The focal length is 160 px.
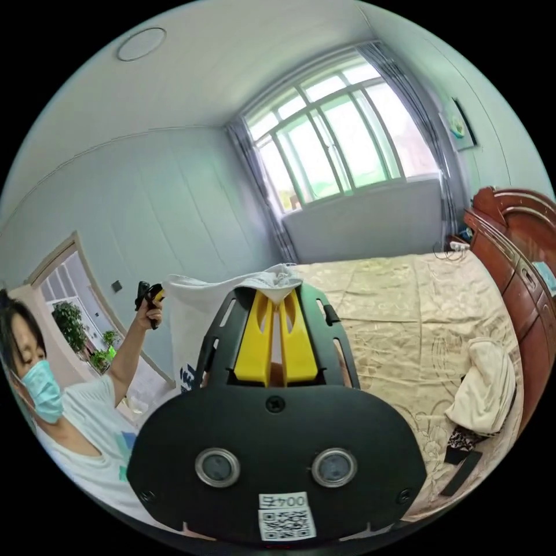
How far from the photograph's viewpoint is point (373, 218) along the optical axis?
174.9cm

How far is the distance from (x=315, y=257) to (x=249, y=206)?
143.8 cm

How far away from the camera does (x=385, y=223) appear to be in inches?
66.15

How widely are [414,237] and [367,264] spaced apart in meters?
0.884

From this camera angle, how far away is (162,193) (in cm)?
167.4

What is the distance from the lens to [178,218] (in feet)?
6.123

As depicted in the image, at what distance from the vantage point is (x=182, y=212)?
74.66 inches

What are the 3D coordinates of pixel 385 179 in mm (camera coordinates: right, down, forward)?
(1320, -1275, 1500)

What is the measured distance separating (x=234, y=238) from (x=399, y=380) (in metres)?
2.537

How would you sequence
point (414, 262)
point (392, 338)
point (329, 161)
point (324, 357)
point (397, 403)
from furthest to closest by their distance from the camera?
point (329, 161)
point (414, 262)
point (392, 338)
point (397, 403)
point (324, 357)

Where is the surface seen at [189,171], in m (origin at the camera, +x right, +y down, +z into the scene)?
(-1.356, -1.670, 1.880)

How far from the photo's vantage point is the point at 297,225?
2.587 meters

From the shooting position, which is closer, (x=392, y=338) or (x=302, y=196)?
(x=392, y=338)

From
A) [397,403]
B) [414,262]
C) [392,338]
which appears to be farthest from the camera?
[414,262]

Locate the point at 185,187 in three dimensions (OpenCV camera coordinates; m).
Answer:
(-1.361, -1.378, 1.876)

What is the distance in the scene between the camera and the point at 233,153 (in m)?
2.327

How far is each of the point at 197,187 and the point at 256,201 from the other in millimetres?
1057

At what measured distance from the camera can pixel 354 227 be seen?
78.29 inches

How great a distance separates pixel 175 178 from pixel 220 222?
100.1 centimetres

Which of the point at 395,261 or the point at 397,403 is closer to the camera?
the point at 397,403

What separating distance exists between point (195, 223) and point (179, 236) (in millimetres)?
289

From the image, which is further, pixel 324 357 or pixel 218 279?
pixel 218 279

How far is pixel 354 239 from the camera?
2.068 meters
